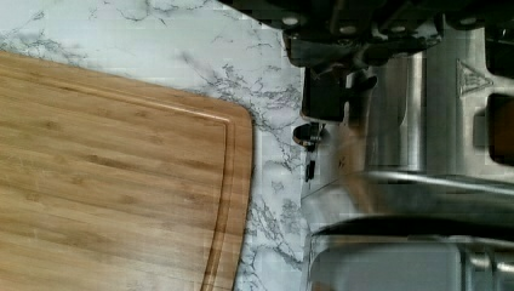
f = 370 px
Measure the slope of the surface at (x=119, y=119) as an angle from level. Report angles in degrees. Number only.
1
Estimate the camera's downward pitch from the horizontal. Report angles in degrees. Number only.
75
